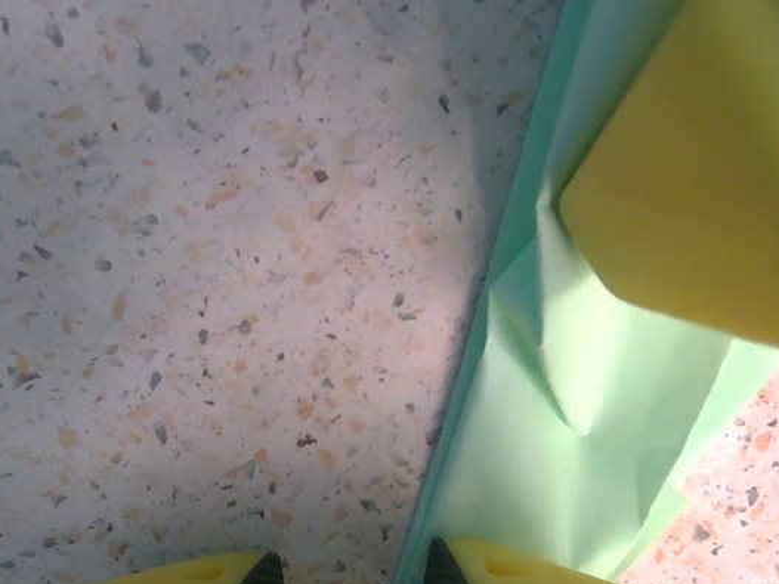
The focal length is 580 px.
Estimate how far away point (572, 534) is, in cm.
9.2
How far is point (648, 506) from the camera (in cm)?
9.3
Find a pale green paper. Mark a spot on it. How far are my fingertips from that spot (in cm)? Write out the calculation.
Where the fingertips would meet: at (350, 565), depth ≈ 9.3 cm
Pale green paper: at (590, 398), depth ≈ 8.9 cm
Ahead = object depth − fingertip depth = 8.9 − 9.3 = -0.4 cm
Right of the fingertips ≈ 3.7 cm
Down from the fingertips ≈ -2.7 cm
Distance = √(ahead² + right² + down²) = √((-0.4)² + 3.7² + (-2.7)²) = 4.6 cm
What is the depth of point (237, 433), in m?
0.090
